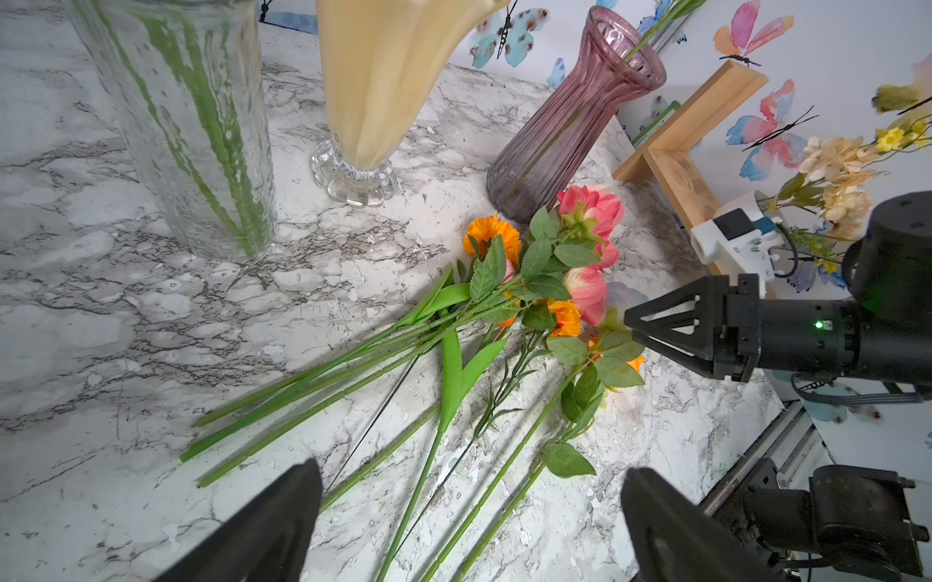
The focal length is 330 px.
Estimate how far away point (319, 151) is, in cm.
36.7
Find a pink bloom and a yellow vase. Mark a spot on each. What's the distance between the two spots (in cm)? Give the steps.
Pink bloom: pixel (584, 282), depth ~ 36.7 cm
Yellow vase: pixel (390, 43), depth ~ 21.2 cm
Offset in the image plane ~ 22.7 cm
Depth offset = 36.7 - 21.2 = 15.5 cm
Straight-line distance = sqrt(offset in the image plane**2 + depth offset**2) = sqrt(22.7**2 + 15.5**2) = 27.5 cm
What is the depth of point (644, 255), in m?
0.588
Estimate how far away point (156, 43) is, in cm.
14.3
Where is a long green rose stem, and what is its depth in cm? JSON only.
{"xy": [555, 398], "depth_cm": 36.9}
